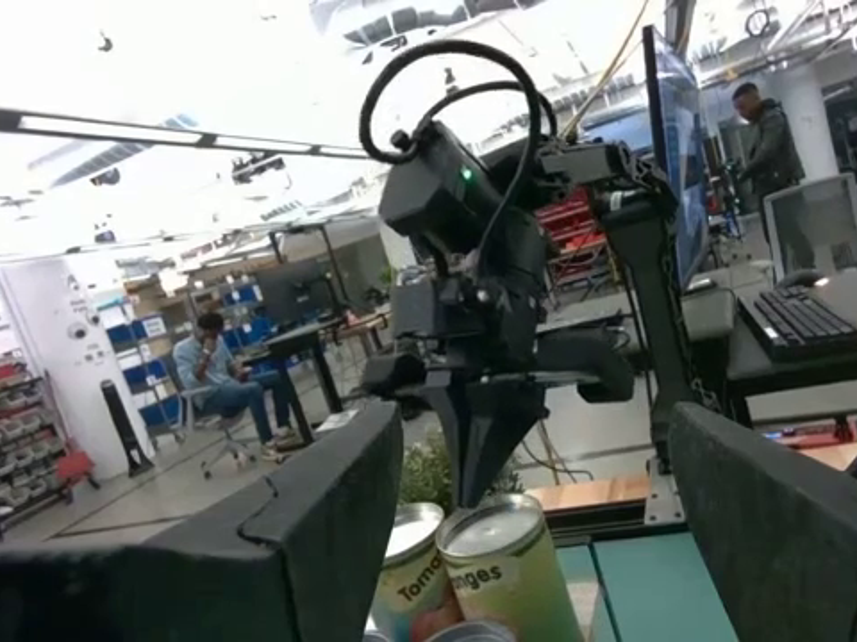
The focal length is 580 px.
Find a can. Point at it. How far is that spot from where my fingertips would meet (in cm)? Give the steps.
Where the fingertips would meet: pixel (539, 427), depth ≈ 11.0 cm
Can: pixel (493, 537), depth ≈ 33.4 cm
Forward = object depth - fingertip depth = 33.4 - 11.0 = 22.4 cm
Right of the fingertips ≈ -0.5 cm
Down from the fingertips ≈ 10.3 cm
Distance = √(forward² + right² + down²) = √(22.4² + (-0.5)² + 10.3²) = 24.7 cm
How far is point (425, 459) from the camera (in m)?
0.600
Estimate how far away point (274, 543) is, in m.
0.059
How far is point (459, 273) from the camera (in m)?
0.369
